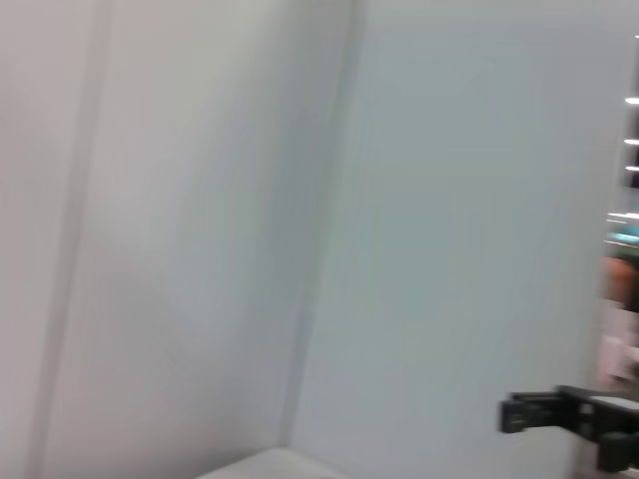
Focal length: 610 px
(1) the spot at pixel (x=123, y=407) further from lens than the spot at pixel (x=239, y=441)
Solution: Nope.
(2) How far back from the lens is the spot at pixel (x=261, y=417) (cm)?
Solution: 98.6 cm.
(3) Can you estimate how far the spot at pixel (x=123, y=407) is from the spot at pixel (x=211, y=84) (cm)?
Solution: 43.1 cm.
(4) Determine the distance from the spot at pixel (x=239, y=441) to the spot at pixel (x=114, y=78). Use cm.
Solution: 57.1 cm.
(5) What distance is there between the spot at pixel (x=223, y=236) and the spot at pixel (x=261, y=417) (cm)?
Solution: 32.5 cm.
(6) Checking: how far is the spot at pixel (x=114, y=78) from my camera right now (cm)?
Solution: 69.9 cm.
